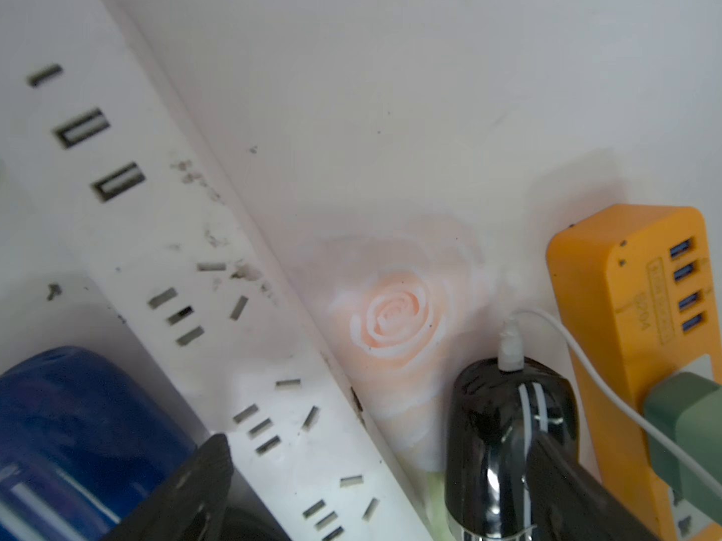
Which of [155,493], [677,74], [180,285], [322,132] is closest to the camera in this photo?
[155,493]

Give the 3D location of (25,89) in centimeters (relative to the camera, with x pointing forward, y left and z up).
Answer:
(8.8, 8.3, 4.2)

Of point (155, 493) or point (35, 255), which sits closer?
point (155, 493)

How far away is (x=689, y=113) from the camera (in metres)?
0.15

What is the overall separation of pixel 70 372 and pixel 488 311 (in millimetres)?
148

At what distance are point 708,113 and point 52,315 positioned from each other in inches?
11.36

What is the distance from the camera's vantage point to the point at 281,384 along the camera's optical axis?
4.36 inches

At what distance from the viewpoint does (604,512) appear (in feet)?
0.21

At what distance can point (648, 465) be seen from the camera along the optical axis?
0.14 metres

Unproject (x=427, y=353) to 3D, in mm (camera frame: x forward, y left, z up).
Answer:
(145, -29, -34)

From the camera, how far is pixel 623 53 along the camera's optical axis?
139 millimetres

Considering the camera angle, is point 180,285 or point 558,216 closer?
point 180,285

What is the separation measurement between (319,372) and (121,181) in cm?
7.6

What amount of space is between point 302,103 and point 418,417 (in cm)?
12.9

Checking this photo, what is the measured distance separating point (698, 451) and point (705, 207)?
0.12m

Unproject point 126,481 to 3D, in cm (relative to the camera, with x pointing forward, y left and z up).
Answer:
(10.2, 6.7, -5.7)

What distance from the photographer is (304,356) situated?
0.11 meters

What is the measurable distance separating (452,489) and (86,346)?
0.15m

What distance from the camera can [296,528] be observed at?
0.12m

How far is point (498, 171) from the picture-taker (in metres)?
0.14

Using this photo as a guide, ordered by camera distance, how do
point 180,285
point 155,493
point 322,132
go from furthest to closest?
point 322,132 → point 180,285 → point 155,493

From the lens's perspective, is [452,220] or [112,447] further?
[452,220]

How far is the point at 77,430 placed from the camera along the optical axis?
99 millimetres
